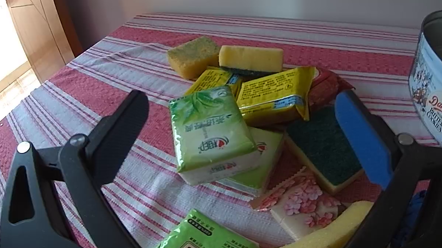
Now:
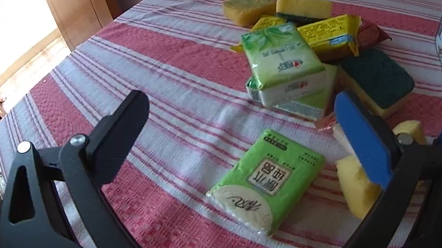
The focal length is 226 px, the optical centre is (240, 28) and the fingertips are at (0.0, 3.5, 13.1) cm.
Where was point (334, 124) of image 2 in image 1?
[273, 206]
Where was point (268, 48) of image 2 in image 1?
[192, 120]
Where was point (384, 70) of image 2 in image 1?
[339, 136]
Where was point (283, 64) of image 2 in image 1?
[206, 143]
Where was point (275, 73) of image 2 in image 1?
[195, 154]
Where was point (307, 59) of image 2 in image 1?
[234, 138]
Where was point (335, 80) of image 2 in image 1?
[278, 150]
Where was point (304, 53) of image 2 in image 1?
[232, 129]
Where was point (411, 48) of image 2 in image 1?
[379, 95]
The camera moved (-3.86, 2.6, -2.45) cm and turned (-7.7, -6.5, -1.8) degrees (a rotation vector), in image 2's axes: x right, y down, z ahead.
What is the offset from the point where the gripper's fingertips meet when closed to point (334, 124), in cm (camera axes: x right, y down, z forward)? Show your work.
In image 1: (273, 206)
Lens distortion: too large to triangulate
Depth ≈ 14.1 cm
Right of the camera ≈ 6.7 cm
Down from the camera ≈ 6.9 cm
Offset = (right, down, depth) − fingertips = (6.7, 6.9, 14.1) − (0.0, 3.5, 13.1) = (6.7, 3.4, 1.0) cm
Between the fingers? no
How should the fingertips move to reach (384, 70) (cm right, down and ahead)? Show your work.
In image 1: (339, 136)
Lens distortion: too large to triangulate
Depth ≈ 16.5 cm
Right of the camera ≈ 12.5 cm
Down from the camera ≈ 3.6 cm
Offset = (right, down, depth) − fingertips = (12.5, 3.6, 16.5) − (0.0, 3.5, 13.1) = (12.5, 0.1, 3.4) cm
Between the fingers? no
